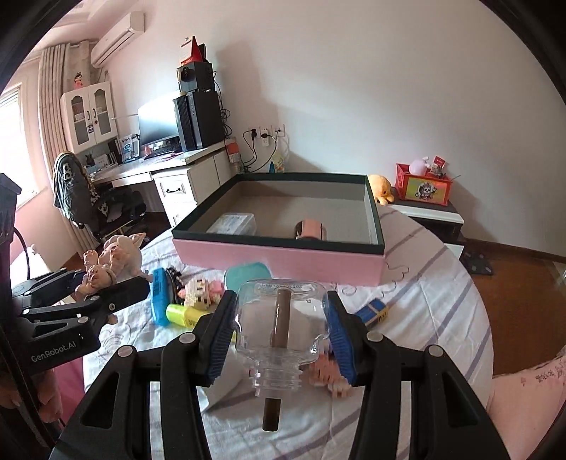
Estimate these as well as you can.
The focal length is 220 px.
[request] How far does the small blue box at pixel x=371, y=313 lie from the point of view of this shot (mm)?
[reply] Depth: 189 mm.
[request] how much further is the flat packet at pixel x=233, y=223 than the striped tablecloth at pixel x=424, y=304 from the cam
[mm]
[reply] 121 mm, approximately.
[request] Range to the yellow highlighter at pixel x=183, y=315 (mm)?
[reply] That's 201 mm.
[request] What distance is the pink box at pixel x=279, y=258 from the camera at (mm)?
[reply] Its depth is about 246 mm.
[request] Tell me how much more distant the pink roll at pixel x=311, y=228 is than the surface at x=286, y=346. [mm]
[reply] Something like 183 mm.
[request] Compute the depth of the blue marker at pixel x=159, y=294 in camera coordinates. [mm]
[reply] 236 mm or so.
